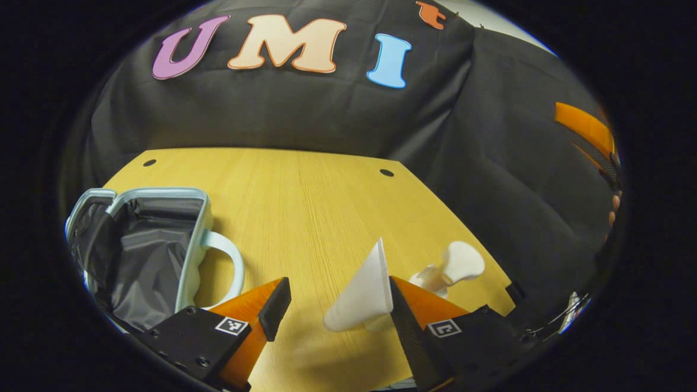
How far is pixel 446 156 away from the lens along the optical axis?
2.573 feet

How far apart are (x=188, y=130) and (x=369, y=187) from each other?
65.8cm

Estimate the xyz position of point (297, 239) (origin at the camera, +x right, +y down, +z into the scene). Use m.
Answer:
(-0.086, 0.082, 0.302)

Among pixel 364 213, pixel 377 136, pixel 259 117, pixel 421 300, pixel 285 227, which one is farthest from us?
pixel 377 136

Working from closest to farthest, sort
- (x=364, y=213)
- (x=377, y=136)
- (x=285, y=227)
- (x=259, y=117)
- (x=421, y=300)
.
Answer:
(x=421, y=300), (x=285, y=227), (x=364, y=213), (x=259, y=117), (x=377, y=136)

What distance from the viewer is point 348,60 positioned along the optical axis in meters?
0.48

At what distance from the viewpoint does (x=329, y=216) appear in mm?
375

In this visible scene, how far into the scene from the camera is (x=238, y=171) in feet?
1.45

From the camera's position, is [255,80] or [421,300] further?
[255,80]

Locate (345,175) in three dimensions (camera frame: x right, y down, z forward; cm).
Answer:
(-0.8, -6.7, 55.3)

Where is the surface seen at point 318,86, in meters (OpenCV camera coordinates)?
(-0.093, -0.409, 0.519)

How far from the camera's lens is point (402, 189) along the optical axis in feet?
1.86

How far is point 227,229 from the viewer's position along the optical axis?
273 millimetres

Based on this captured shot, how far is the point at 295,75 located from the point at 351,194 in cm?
46.4

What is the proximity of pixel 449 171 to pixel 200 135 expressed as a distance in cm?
101.2

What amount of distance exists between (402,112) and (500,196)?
2.114 ft

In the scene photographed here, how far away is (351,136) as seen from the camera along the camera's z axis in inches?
26.65

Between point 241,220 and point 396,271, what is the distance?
29.0 centimetres

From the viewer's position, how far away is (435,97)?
2.165 feet

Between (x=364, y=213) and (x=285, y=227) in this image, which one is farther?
(x=364, y=213)

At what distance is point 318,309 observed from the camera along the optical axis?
0.20 meters

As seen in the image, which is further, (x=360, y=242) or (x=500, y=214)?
(x=500, y=214)

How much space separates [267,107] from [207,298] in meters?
0.60
